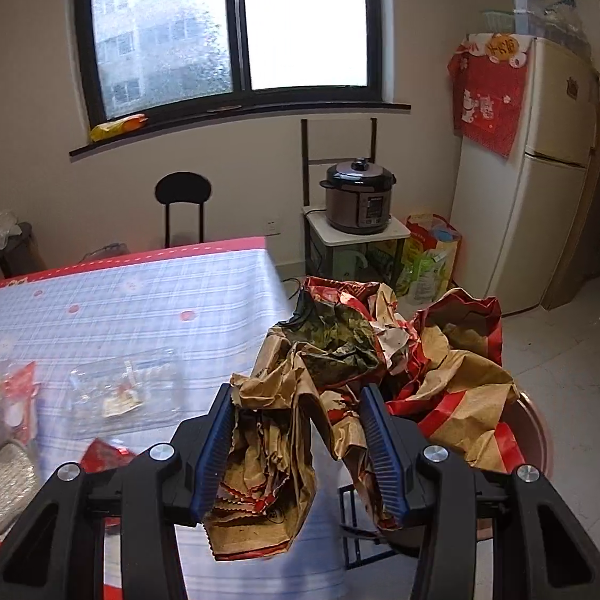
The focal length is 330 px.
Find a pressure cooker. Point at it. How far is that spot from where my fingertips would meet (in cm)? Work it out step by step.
Where the fingertips would meet: at (299, 397), depth ≈ 12.9 cm
Pressure cooker: at (358, 189), depth ≈ 112.7 cm
Ahead = object depth - fingertip depth = 112.7 - 12.9 = 99.8 cm
Right of the fingertips ≈ 22.5 cm
Down from the fingertips ≈ -46.4 cm
Distance = sqrt(ahead^2 + right^2 + down^2) = sqrt(99.8^2 + 22.5^2 + (-46.4)^2) = 112.3 cm
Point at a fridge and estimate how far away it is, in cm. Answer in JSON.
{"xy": [515, 208], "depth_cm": 107.7}
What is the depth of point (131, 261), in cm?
65.4
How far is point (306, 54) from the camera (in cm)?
117.9
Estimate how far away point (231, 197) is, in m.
1.42
